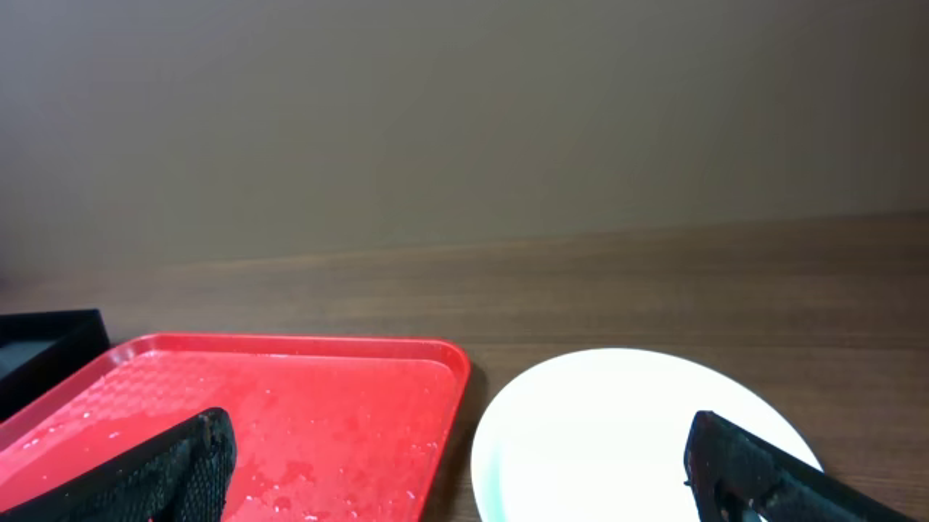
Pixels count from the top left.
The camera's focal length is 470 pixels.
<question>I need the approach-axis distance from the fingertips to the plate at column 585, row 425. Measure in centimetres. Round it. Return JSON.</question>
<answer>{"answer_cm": 17}</answer>
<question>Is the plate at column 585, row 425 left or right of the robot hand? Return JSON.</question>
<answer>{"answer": "right"}</answer>
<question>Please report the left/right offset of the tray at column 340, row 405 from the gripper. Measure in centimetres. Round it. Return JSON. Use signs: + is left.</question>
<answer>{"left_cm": 10}</answer>
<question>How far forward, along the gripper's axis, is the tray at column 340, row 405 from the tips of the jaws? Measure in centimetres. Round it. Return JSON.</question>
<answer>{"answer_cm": 23}</answer>
